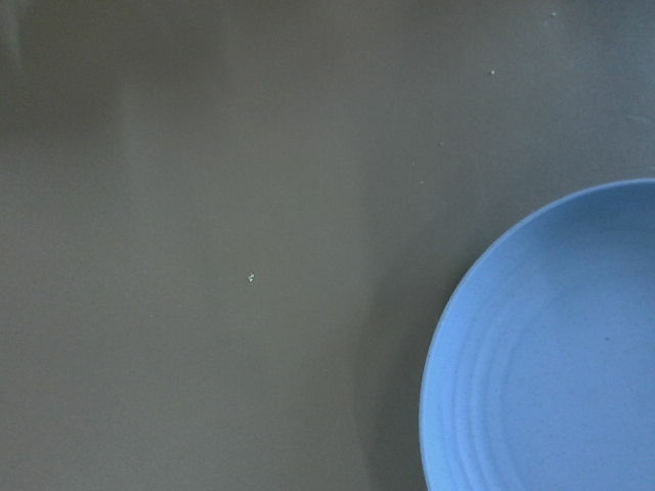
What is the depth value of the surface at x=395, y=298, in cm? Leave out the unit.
25.0
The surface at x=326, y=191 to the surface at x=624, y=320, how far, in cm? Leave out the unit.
16.7
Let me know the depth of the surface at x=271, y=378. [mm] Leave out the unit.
246
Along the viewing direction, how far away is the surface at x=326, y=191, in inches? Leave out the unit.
10.1
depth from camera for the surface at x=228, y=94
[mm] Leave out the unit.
263
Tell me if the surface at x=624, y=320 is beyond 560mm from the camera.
No
